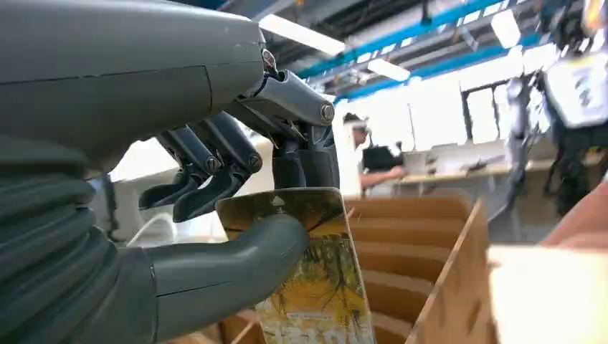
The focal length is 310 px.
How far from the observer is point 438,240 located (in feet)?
0.707

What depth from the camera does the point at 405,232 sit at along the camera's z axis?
234mm

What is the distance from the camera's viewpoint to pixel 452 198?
0.226 m
